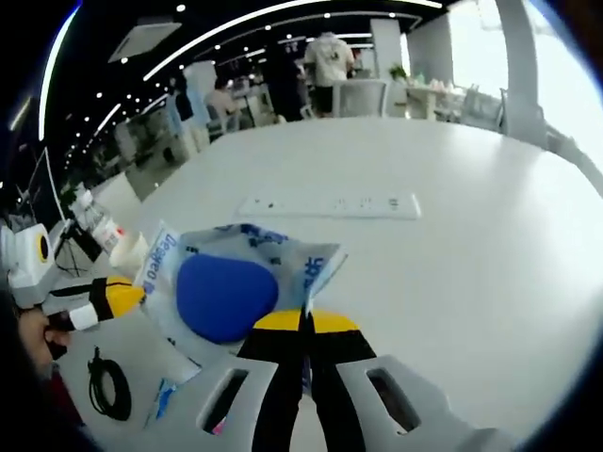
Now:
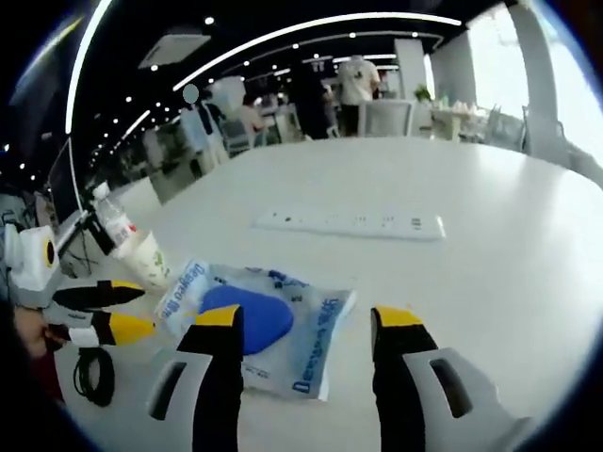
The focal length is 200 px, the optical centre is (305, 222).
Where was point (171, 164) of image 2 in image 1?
[144, 155]
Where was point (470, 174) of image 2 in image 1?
[445, 154]
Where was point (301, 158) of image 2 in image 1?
[276, 142]
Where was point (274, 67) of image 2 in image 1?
[245, 49]
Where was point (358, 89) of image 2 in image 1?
[333, 70]
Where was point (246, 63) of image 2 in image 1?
[217, 47]
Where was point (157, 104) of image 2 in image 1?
[128, 97]
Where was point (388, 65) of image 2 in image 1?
[363, 43]
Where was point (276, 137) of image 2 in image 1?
[249, 119]
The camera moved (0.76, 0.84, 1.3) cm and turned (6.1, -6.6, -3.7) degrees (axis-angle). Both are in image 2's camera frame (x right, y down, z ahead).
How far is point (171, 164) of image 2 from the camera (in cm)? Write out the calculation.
In image 1: (144, 155)
Lens distortion: too large to triangulate
Estimated depth ≈ 423.3 cm
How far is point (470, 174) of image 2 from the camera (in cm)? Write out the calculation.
In image 1: (445, 154)
Lens distortion: too large to triangulate
Estimated depth ≈ 33.9 cm
